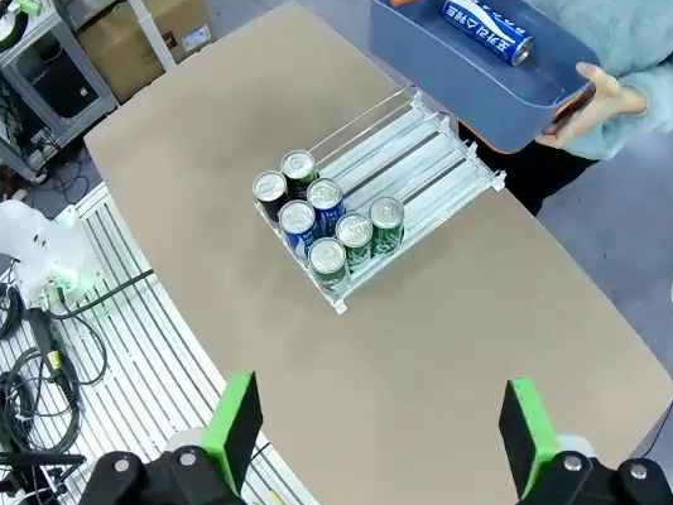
<question>I'm about to grab the green can located at x=327, y=254. How wide is it? [inches] A rough figure will do.</question>
<answer>2 in</answer>
<question>How far is the green can located at x=327, y=254 to the blue beverage can located at x=296, y=216? [inches] A rough figure will do.</question>
<answer>3 in</answer>
<question>Quick one: depth of the blue beverage can located at x=296, y=216? [inches] A rough figure will do.</question>
<answer>25 in</answer>
